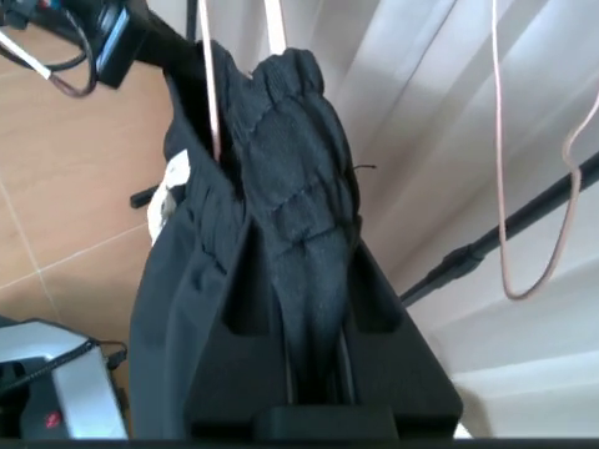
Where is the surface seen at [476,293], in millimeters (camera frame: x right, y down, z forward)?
(414, 164, 971)

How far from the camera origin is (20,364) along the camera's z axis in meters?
0.818

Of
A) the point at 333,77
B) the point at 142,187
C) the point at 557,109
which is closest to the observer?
the point at 557,109

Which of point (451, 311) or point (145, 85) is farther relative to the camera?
point (145, 85)

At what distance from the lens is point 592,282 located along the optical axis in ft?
2.328

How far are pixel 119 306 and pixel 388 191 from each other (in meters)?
0.855

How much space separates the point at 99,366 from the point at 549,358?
0.958m

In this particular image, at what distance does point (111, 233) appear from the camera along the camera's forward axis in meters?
1.272

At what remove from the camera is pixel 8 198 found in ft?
3.966

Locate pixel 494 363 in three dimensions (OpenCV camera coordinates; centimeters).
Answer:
(45.9, 32.9, 97.2)

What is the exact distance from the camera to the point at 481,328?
3.254 feet

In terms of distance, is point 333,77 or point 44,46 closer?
point 333,77

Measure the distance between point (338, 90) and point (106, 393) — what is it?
865mm

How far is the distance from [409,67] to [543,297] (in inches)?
20.60

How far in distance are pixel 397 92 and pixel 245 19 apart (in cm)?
54.9

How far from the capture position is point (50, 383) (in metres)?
0.821

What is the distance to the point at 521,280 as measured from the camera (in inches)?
33.08

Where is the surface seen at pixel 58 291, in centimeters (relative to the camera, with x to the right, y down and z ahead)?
(-72.4, 20.1, 113.3)

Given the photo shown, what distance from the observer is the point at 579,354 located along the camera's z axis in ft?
2.530

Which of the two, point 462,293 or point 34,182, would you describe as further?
point 34,182

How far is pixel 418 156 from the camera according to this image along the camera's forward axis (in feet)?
2.972

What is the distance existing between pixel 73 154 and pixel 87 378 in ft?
2.806

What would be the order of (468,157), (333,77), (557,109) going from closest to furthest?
(557,109) < (468,157) < (333,77)
